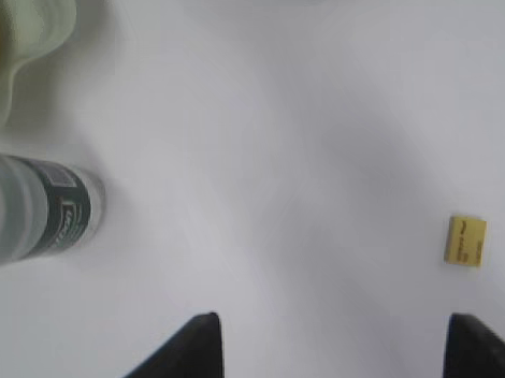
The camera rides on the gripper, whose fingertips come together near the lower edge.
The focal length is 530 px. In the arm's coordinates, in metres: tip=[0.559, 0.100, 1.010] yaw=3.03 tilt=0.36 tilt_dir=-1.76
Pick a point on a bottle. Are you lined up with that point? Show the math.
Bottle: pixel (38, 207)
Going straight down, the gripper lands at: (317, 258)
Offset right in the picture: about -0.136 m
Offset up in the picture: about 0.034 m
Picture right, in the arm's axes = (cos(yaw), sin(yaw)) = (cos(3.03), sin(3.03)) = (-0.994, 0.111)
Picture up, in the arm's axes = (-sin(yaw), cos(yaw)) = (-0.111, -0.994)
Move = offset right * picture right + offset up * picture up = -0.136 * (-0.994, 0.111) + 0.034 * (-0.111, -0.994) = (0.131, -0.049) m
New position = tip + move = (0.559, 0.100) + (0.131, -0.049) = (0.690, 0.051) m
Distance to move = sqrt(0.131^2 + (-0.049)^2) = 0.140 m
Lined up (within 0.02 m)? 0.140 >= 0.02, so no
